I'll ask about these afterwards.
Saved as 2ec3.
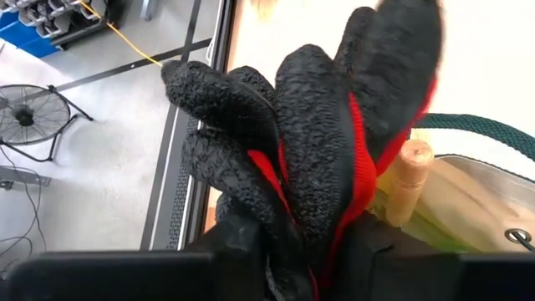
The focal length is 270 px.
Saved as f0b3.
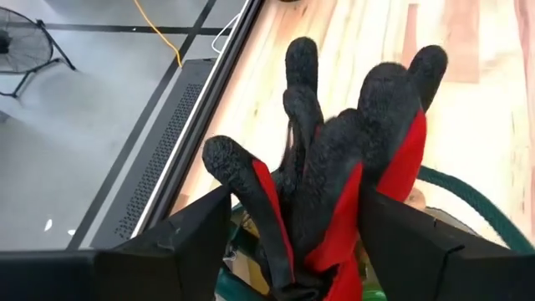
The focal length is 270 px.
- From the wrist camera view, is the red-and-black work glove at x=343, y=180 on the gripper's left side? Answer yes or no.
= No
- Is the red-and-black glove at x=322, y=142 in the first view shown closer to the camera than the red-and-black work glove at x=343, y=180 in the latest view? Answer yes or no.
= Yes
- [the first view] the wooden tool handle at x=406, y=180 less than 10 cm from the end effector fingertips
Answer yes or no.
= Yes
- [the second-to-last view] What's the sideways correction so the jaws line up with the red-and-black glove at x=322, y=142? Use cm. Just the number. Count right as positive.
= 0.5
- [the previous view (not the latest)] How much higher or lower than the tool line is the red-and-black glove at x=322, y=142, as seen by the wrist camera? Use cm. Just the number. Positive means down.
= -3.2
